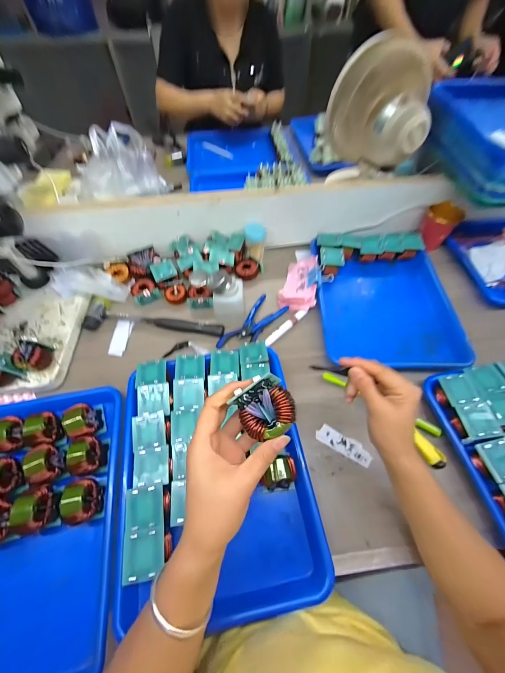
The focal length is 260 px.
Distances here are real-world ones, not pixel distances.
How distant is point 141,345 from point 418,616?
599 mm

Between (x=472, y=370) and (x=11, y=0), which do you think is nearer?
(x=472, y=370)

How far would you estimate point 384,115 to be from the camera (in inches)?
20.53

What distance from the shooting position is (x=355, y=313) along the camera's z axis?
574mm

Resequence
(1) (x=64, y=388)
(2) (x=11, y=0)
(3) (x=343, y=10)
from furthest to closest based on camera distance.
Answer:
(3) (x=343, y=10) → (2) (x=11, y=0) → (1) (x=64, y=388)

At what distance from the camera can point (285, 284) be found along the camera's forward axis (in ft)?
1.848

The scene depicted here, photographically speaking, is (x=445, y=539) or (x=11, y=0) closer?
(x=445, y=539)

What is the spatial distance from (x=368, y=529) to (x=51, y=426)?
47.2cm

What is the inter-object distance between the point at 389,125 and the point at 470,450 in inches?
23.37

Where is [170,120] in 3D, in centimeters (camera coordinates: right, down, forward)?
(-39.4, -103.8, 126.2)

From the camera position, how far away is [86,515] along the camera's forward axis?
0.326 metres

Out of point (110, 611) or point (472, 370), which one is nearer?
point (110, 611)

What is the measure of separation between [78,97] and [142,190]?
5.091 feet

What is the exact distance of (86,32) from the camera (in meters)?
1.353

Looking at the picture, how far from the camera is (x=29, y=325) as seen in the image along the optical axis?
1.586 feet

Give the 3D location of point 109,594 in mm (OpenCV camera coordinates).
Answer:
(-162, 293, 298)

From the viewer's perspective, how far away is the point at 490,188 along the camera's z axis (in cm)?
45.7

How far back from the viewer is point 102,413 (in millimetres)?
417

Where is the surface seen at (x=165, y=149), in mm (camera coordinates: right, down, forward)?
(-295, -637, 892)

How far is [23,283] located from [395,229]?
0.835m

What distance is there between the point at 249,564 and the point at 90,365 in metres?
0.411

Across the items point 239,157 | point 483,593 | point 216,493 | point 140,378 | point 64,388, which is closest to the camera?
point 216,493

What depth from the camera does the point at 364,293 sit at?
1.894 feet
